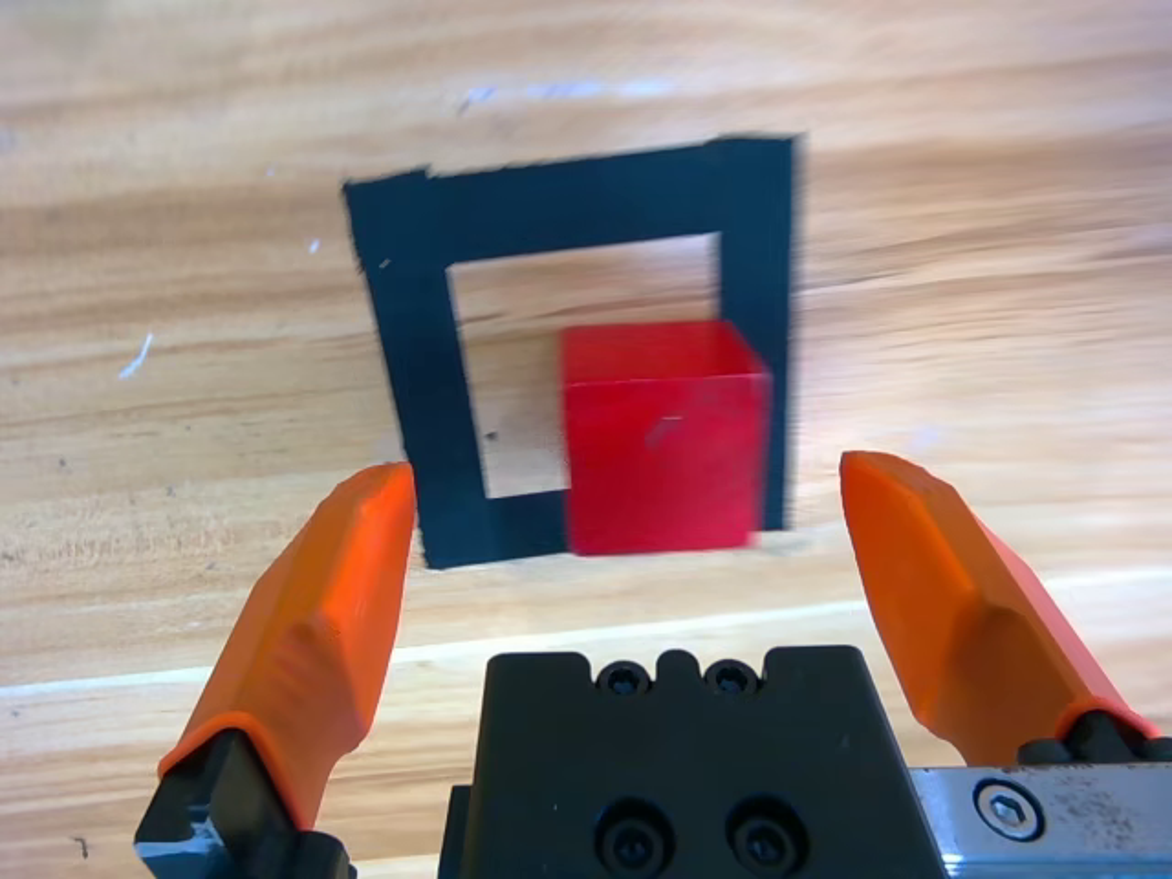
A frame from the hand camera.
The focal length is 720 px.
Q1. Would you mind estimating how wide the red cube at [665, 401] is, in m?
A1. About 0.040 m across.

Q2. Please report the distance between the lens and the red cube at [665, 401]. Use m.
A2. About 0.140 m from the camera.

